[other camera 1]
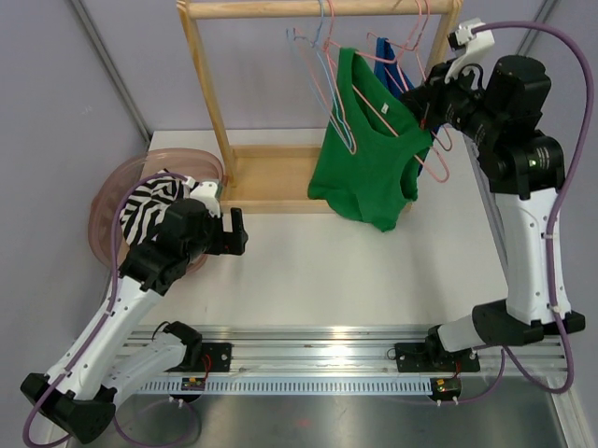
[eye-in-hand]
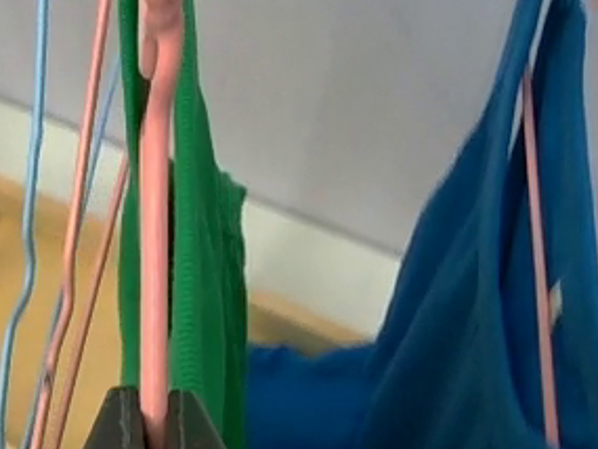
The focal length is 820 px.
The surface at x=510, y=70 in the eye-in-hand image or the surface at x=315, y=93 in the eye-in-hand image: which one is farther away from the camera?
surface at x=315, y=93 in the eye-in-hand image
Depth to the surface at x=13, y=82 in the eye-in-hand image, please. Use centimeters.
87.4
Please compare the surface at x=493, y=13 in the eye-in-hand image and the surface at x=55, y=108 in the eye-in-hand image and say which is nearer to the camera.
surface at x=493, y=13 in the eye-in-hand image
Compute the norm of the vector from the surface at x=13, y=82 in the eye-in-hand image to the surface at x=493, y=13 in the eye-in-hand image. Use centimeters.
52.8
